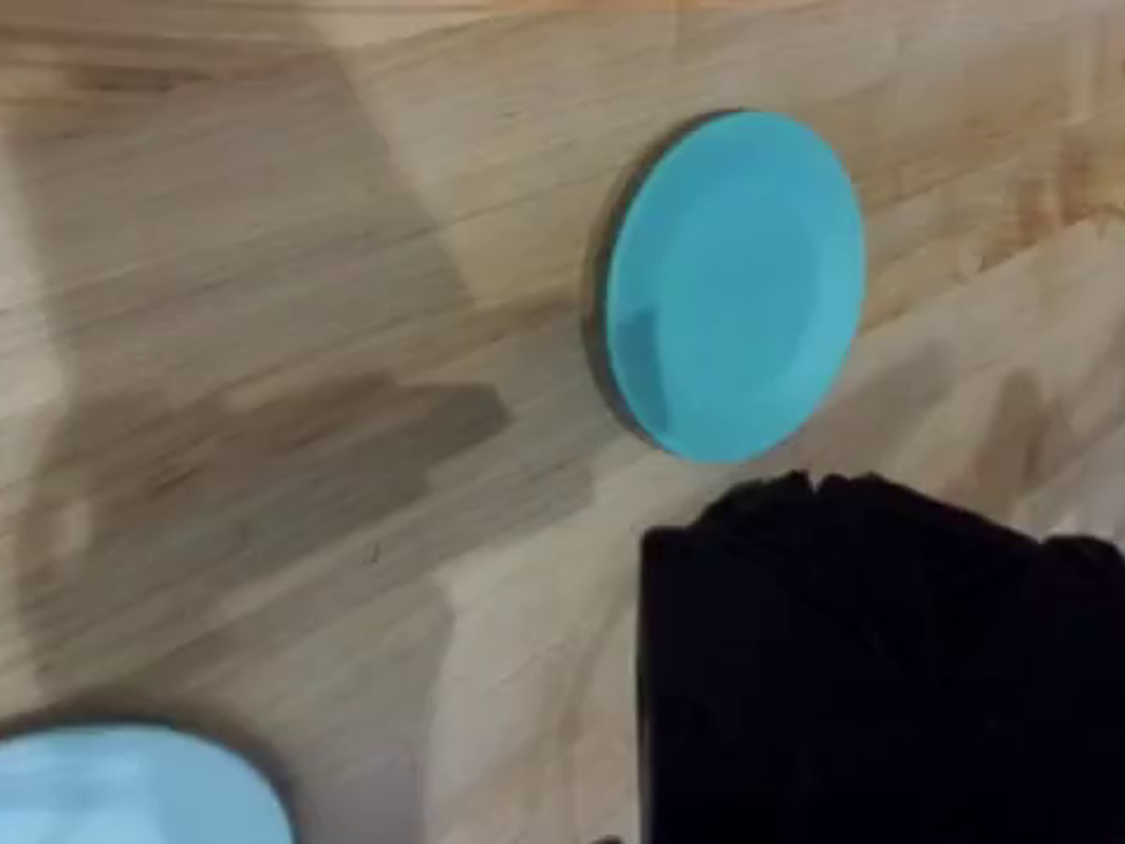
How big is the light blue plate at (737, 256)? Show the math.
True span ≈ 11.3 cm
Edges: (733, 113), (733, 460)
Span in the image = 460 - 113 = 347 px
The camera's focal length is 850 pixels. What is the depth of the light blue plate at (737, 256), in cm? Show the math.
Depth = focal length · true span / span in the image = 850 · 11.3 / 347 = 27.7 cm
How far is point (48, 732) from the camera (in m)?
0.191
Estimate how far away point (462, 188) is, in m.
0.224
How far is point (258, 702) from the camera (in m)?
0.226
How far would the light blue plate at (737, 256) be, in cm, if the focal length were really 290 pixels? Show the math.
Depth = focal length · true span / span in the image = 290 · 11.3 / 347 = 9.4 cm
